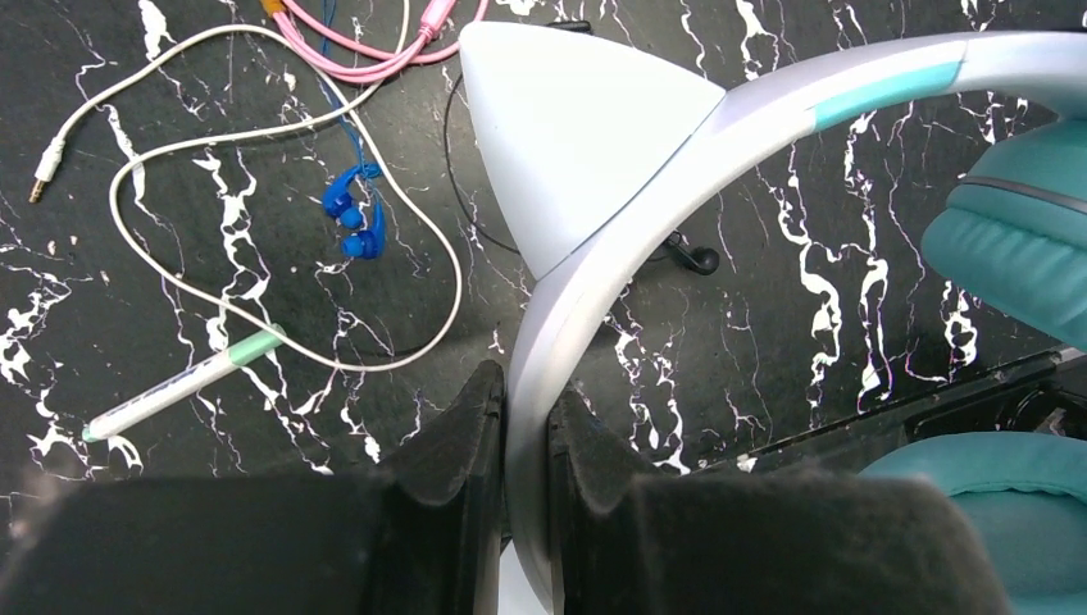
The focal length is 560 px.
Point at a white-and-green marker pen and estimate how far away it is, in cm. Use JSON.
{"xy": [250, 349], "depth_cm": 31.3}
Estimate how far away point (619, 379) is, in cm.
36.2
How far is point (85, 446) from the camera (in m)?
0.32
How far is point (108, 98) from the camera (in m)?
0.28
